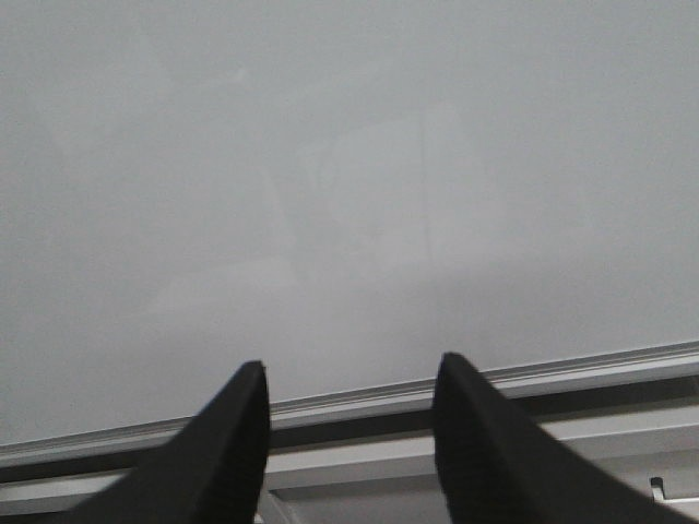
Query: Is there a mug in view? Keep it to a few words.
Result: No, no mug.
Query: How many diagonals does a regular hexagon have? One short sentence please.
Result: A regular hexagon has nine diagonals.
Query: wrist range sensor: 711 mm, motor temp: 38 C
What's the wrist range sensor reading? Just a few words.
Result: 711 mm
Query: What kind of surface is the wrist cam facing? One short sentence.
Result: It's facing a smooth, glossy, pale grey-white panel with metallic trim along its lower edge.
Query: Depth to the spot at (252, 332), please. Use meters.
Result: 0.32
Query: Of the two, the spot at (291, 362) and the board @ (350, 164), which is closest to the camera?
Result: board @ (350, 164)
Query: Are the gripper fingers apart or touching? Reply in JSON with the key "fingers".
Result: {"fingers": "apart"}
